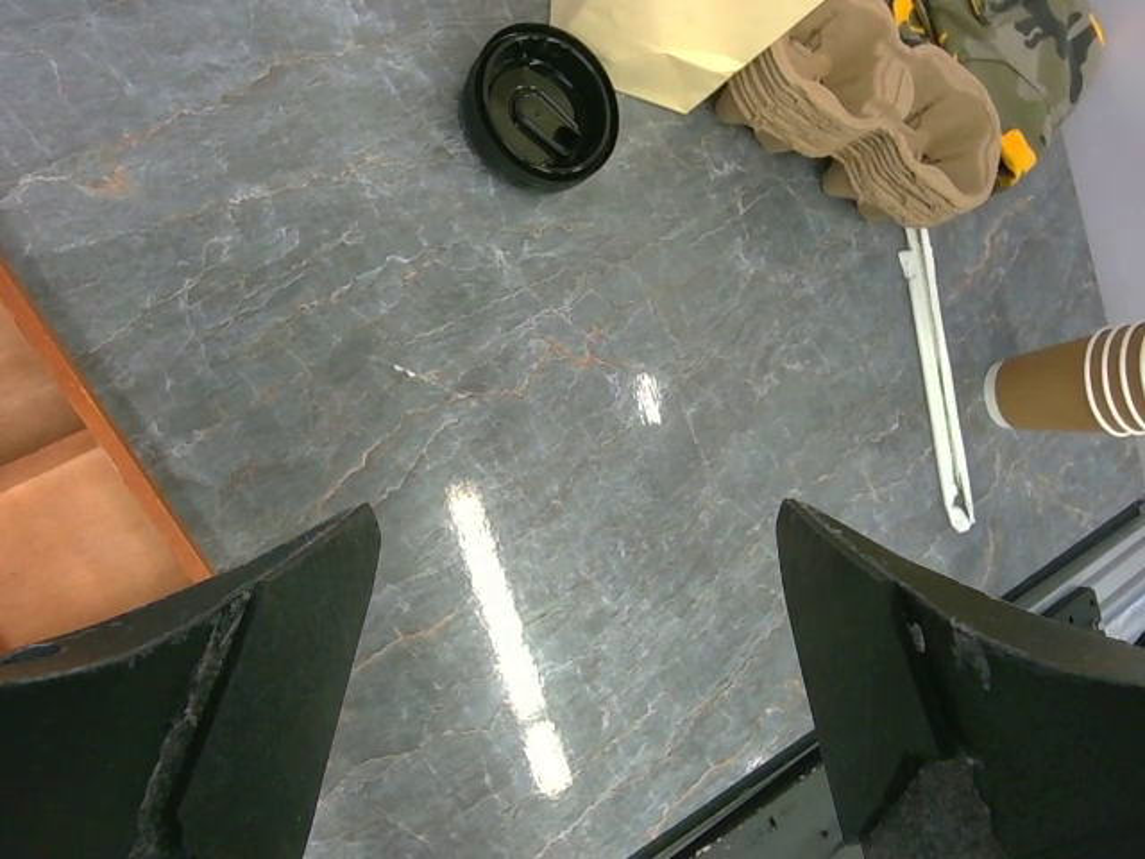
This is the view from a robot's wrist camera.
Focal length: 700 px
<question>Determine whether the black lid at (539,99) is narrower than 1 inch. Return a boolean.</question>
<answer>False</answer>
